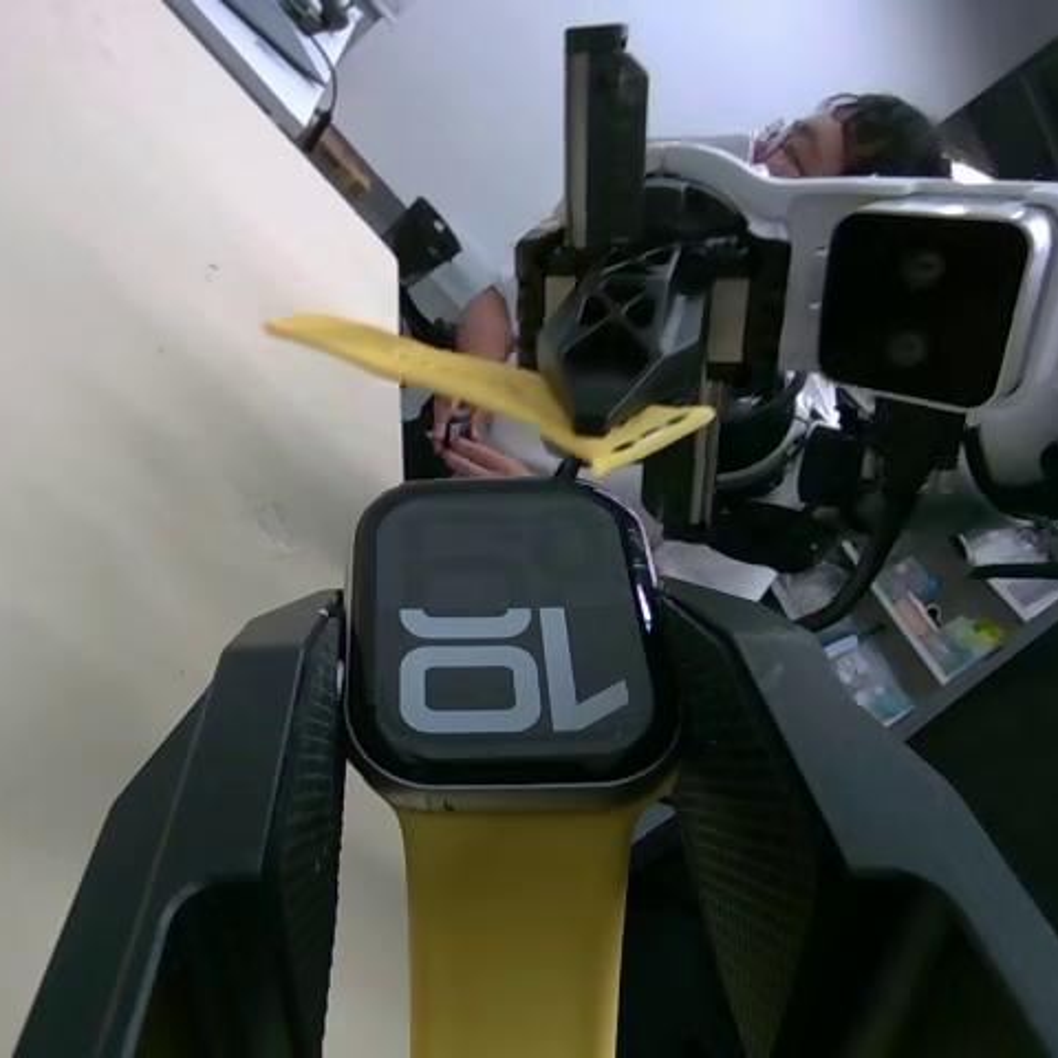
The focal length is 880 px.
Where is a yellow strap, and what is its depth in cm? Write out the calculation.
Location: (514, 893)
Edge pixels: (411, 935), (620, 931)
Span in pixels = sqrt((620 - 411)^2 + (935 - 931)^2) = 209 px
Physical span ≈ 2.2 cm
Depth = focal length * physical span / span in pixels = 880 * 2.2 / 209 = 9.3 cm
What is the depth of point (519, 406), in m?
0.138
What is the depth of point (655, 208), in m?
0.199
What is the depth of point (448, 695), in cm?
8.8
